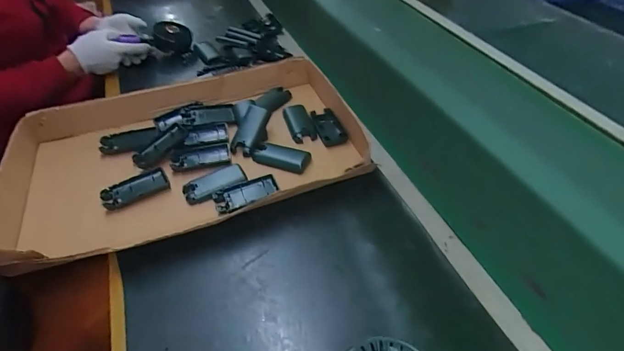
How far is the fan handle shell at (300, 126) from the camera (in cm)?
66.0
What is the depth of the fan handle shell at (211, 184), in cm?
56.1
